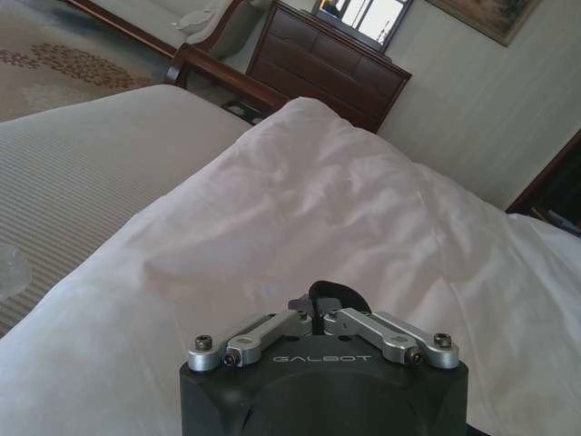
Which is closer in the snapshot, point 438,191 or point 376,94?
point 438,191

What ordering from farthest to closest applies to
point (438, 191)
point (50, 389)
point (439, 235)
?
point (438, 191), point (439, 235), point (50, 389)

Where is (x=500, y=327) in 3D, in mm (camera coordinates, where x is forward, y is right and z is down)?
(598, 353, 177)

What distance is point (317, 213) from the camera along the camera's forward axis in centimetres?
61.0

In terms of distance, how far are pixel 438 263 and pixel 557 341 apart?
25.9 centimetres

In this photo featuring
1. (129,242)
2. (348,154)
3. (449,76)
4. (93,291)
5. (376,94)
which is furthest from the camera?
(449,76)

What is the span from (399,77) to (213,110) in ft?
5.85

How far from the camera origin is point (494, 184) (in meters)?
3.31

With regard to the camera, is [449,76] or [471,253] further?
[449,76]

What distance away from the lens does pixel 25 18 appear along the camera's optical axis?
7.787 feet

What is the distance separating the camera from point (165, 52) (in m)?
2.53

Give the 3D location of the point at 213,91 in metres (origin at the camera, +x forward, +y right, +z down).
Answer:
(3.025, -0.653, -1.108)

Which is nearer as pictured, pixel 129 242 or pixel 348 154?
pixel 129 242

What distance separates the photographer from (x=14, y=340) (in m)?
0.24

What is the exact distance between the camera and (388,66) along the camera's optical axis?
2.59 m

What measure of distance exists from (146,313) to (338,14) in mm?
3165

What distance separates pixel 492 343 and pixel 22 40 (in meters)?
2.75

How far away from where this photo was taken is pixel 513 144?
10.267ft

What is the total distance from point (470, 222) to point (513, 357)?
569 millimetres

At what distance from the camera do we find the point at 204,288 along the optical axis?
13.29 inches

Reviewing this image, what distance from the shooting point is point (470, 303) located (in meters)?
0.61

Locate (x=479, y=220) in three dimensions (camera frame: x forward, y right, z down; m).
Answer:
(1.102, 0.584, -0.006)

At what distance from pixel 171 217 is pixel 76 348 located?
0.20m
